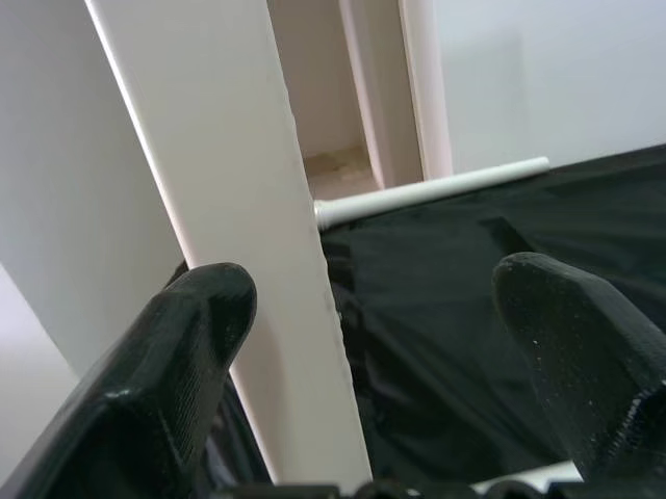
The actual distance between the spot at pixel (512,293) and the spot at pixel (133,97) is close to 9.7 cm.
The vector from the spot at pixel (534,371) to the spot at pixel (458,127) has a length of 73.8 cm.
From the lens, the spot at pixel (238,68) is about 9.9 cm away.
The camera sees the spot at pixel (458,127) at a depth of 76.0 cm.
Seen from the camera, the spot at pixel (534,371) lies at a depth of 8.8 cm.
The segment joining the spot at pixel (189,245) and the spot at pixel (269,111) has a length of 4.0 cm.
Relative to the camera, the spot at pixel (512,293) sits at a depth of 9.5 cm.
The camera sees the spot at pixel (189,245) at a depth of 11.1 cm.
